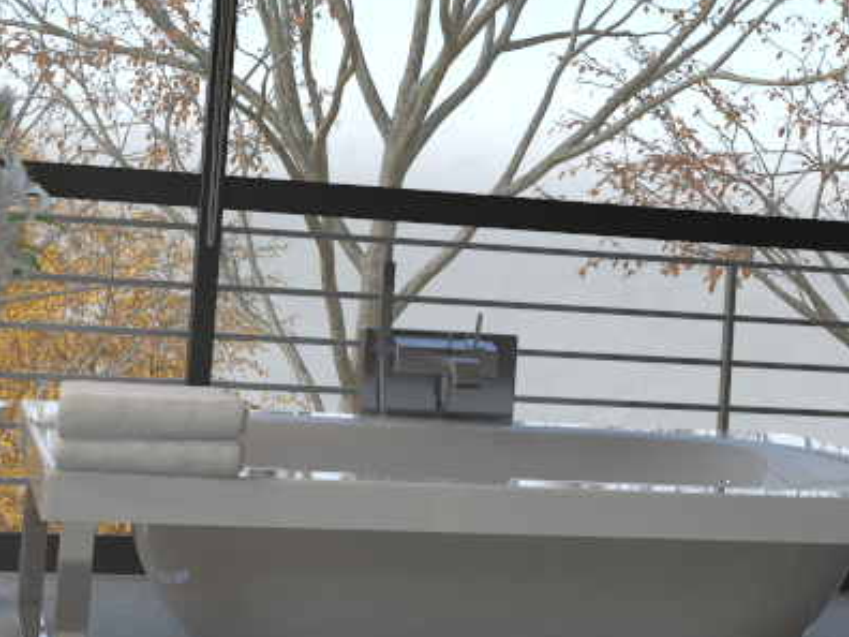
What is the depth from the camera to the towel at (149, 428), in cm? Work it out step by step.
Opposite edges: (55, 423), (244, 432)
Actual size across the view ≈ 33.2 cm
Size in pixels = √((244 - 55)² + (432 - 423)²) = 189 px
Focal length ≈ 1900 px
Depth = focal length · actual size / size in pixels = 1900 · 33.2 / 189 = 333.8 cm
